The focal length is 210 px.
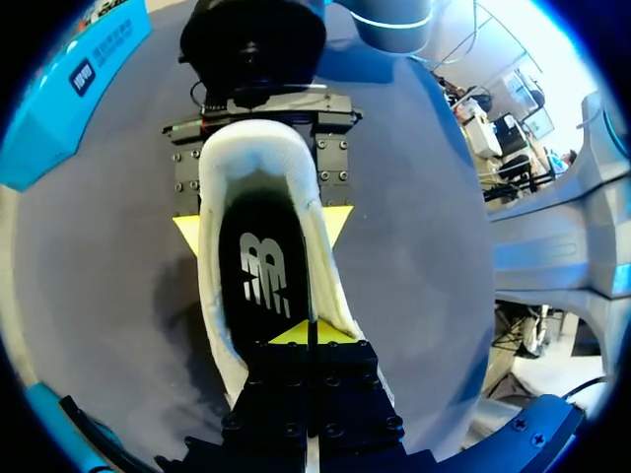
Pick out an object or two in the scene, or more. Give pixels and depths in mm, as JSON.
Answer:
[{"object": "black insole", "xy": [264, 277], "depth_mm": 125}]

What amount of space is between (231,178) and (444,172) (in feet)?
0.927

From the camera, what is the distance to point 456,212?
0.780 ft

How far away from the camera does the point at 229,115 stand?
10.2cm

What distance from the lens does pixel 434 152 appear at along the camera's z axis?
0.243 m

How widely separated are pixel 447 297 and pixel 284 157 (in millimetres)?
251

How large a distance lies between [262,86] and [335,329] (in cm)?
14.2

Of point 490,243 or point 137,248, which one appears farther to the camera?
point 490,243

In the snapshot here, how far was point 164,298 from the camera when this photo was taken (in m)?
0.147

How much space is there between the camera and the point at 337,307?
97 mm

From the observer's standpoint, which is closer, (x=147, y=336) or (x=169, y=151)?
(x=147, y=336)

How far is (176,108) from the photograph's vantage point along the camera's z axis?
16.6cm

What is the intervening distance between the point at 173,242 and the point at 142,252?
0.121 ft

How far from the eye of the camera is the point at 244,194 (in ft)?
0.332

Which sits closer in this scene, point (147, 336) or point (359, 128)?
point (147, 336)

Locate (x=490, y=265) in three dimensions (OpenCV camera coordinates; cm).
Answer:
(28.9, 4.0, 24.9)

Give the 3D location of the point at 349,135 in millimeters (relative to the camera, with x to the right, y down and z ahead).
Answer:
(40, -119, 210)

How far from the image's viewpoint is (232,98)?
0.095 meters
